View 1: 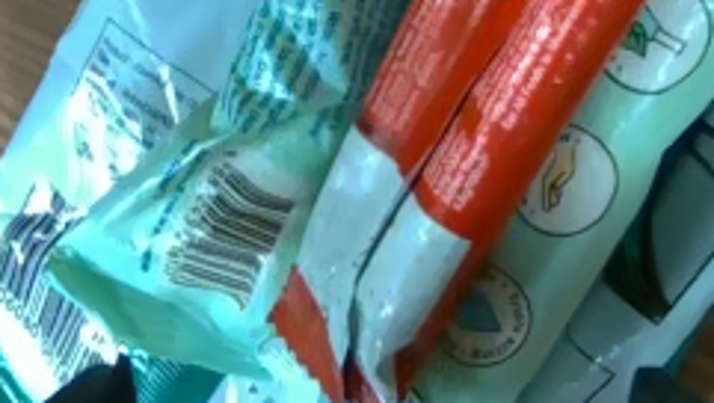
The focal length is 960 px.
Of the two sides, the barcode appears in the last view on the left.
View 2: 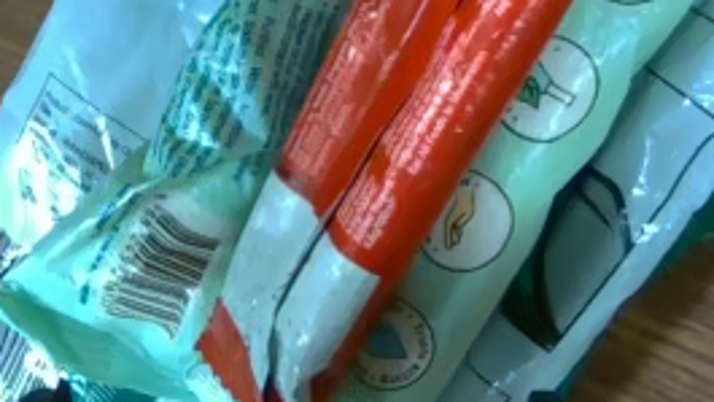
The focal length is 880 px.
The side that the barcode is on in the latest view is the left.
